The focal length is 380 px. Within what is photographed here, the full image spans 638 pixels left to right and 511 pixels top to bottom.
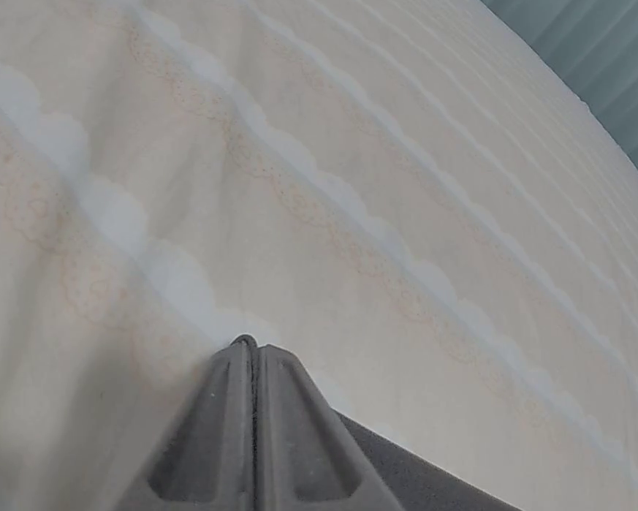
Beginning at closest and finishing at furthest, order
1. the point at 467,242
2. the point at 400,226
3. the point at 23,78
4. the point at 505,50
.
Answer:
the point at 23,78 → the point at 400,226 → the point at 467,242 → the point at 505,50

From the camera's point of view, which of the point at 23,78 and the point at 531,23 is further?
the point at 531,23

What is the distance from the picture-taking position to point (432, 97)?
269mm

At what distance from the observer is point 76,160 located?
0.321 feet

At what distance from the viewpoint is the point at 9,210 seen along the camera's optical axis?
0.08 metres

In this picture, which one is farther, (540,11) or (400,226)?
(540,11)

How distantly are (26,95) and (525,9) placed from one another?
5.109 feet

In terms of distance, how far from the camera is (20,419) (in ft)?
0.23

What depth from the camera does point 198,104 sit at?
0.14m

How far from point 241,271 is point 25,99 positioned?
9.2cm

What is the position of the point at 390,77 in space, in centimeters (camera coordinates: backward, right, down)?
(-24.3, 5.3, -12.0)

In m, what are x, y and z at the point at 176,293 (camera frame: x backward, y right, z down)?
(-0.103, -0.039, 0.012)

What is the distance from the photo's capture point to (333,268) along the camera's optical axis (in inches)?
5.53

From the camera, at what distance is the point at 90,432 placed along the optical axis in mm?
77

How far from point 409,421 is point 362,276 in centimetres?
5.4

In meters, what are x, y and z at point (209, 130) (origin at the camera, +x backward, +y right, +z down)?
(-0.133, -0.041, -0.046)

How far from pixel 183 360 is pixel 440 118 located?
235mm

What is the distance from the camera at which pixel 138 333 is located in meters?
0.09

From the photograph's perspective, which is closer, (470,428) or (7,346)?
(7,346)

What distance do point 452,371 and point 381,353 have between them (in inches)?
1.48

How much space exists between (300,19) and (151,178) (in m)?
0.17

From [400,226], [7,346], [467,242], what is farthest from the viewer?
[467,242]

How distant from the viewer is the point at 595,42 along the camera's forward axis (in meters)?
1.08
